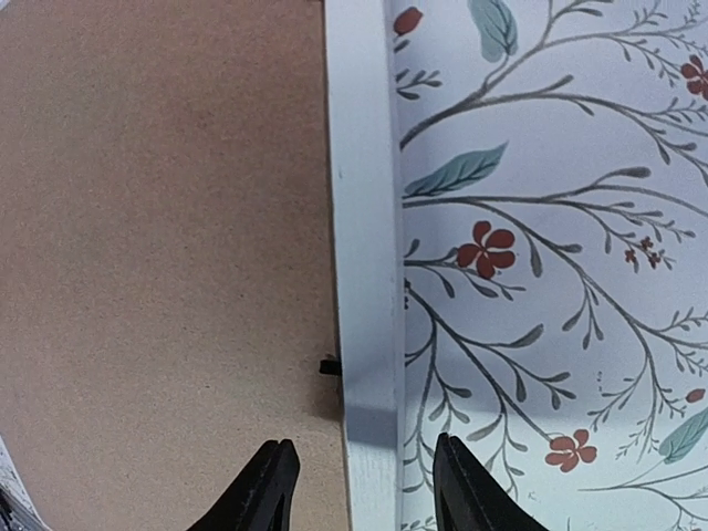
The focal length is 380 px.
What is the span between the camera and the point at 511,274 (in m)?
0.097

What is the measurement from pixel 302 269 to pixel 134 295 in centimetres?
7.1

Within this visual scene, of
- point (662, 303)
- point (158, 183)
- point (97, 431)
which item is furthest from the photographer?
point (97, 431)

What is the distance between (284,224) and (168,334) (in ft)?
0.202

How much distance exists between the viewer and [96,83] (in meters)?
0.115

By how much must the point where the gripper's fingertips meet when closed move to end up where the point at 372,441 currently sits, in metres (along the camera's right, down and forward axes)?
(0.004, 0.001, 0.011)

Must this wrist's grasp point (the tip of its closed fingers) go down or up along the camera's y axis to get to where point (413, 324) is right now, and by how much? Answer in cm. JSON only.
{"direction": "up", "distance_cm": 3.5}

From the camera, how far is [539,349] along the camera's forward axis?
0.324 ft

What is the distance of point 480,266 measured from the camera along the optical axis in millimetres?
99

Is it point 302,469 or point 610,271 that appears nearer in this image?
point 610,271

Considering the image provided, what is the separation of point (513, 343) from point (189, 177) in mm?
111

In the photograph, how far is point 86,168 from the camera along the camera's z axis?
0.399 feet

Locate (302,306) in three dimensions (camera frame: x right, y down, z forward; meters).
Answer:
(-0.015, 0.013, 0.108)

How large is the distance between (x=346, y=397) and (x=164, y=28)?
0.456 ft

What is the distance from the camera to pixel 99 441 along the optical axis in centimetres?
14.8

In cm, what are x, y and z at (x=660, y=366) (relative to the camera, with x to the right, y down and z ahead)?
(9.6, 3.3, 8.9)

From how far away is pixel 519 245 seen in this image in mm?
95

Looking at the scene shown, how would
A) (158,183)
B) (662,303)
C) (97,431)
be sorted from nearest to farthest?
1. (662,303)
2. (158,183)
3. (97,431)

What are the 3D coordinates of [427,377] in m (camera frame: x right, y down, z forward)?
(0.021, 0.034, 0.108)

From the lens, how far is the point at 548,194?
9.1 cm

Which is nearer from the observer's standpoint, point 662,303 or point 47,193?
point 662,303

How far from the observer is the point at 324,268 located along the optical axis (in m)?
0.104

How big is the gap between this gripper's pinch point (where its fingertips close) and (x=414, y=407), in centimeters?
2.6

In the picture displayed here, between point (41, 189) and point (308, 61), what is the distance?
0.137m

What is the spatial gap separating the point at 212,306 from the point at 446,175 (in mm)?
82

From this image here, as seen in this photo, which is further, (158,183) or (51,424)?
(51,424)

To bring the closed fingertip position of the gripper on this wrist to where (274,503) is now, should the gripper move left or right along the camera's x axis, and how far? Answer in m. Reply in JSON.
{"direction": "left", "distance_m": 0.022}
